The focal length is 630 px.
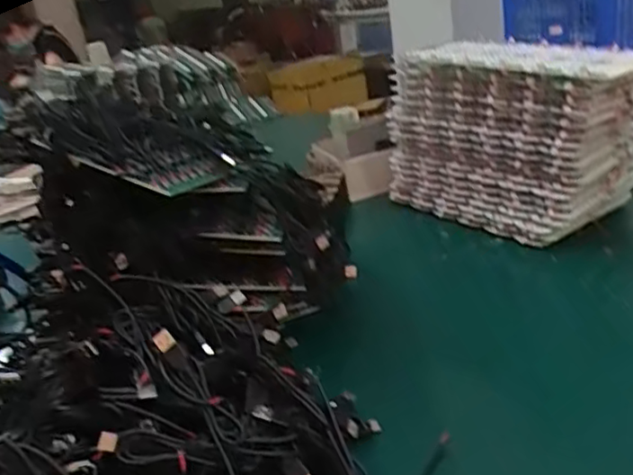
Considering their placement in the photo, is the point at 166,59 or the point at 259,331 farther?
the point at 166,59

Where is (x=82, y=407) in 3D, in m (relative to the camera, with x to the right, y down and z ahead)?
(-0.167, 0.121, 0.456)

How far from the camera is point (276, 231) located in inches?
24.95

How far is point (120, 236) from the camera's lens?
23.78 inches

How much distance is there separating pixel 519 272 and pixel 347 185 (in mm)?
333

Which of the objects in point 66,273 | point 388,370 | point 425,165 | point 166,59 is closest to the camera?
point 66,273

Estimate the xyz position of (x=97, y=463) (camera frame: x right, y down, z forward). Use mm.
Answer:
(-145, 149, 422)

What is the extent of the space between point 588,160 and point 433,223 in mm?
259

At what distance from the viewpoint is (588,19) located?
7.238 feet

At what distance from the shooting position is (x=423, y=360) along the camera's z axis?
762 millimetres

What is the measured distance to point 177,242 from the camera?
60.8 centimetres

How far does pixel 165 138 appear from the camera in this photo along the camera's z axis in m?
0.646

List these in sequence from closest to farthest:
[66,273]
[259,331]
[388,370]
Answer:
[259,331] → [66,273] → [388,370]

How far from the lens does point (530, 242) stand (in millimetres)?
789

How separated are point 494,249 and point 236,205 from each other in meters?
0.371

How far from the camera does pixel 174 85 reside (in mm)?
1694

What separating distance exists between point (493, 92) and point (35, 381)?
1.942 ft

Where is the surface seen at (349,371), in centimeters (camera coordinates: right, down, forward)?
(3.8, 15.5, 73.1)

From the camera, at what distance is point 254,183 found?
63.6 centimetres

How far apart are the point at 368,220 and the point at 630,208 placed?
38.2cm

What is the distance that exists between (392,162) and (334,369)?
38.9cm

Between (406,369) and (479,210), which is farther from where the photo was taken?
(479,210)

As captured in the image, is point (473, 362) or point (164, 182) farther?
point (473, 362)
